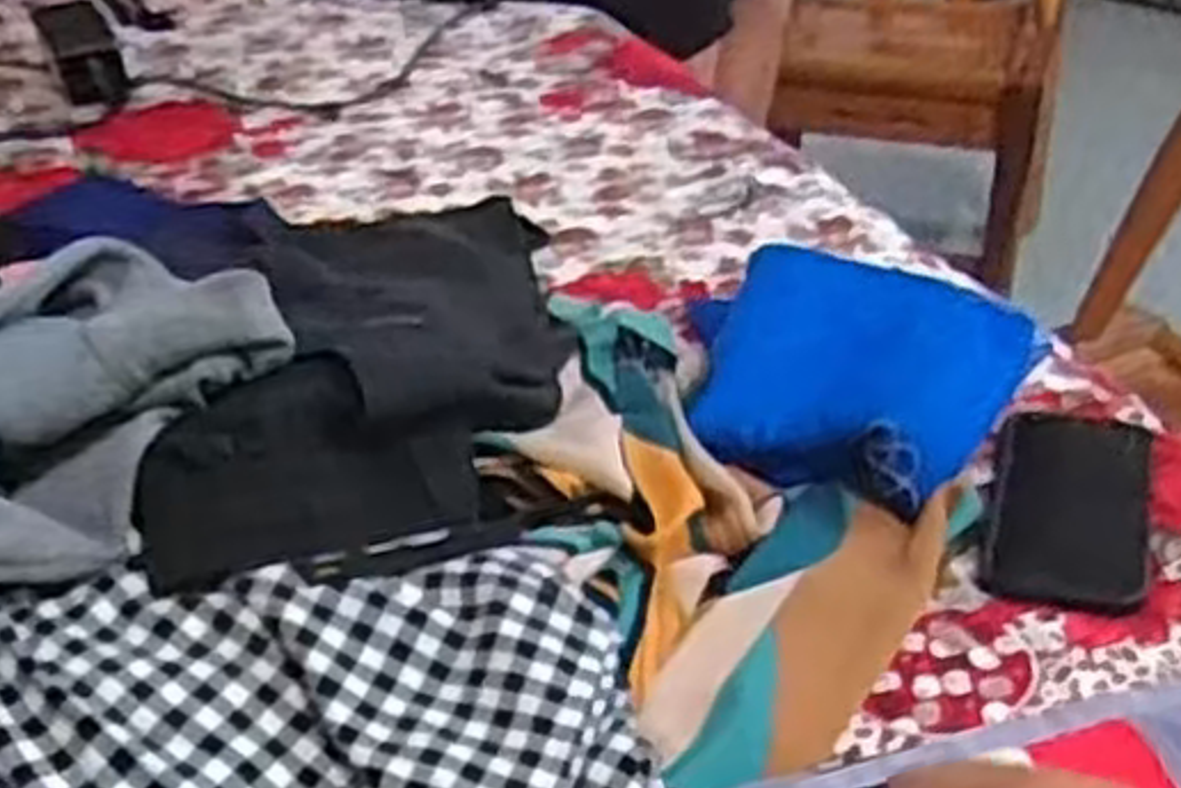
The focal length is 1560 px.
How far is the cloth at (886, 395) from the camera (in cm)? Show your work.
Opposite edges: (704, 324), (1018, 393)
Actual span ≈ 18.0 cm
Span in pixels = sqrt((1018 - 704)^2 + (393 - 324)^2) = 321 px
Depth = focal length * actual span / span in pixels = 1560 * 18.0 / 321 = 87.5 cm
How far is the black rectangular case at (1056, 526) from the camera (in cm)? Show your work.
Opposite edges: (1063, 411), (1063, 611)
Actual span ≈ 10.5 cm
Span in pixels = 611 - 411 = 200 px
Depth = focal length * actual span / span in pixels = 1560 * 10.5 / 200 = 81.9 cm
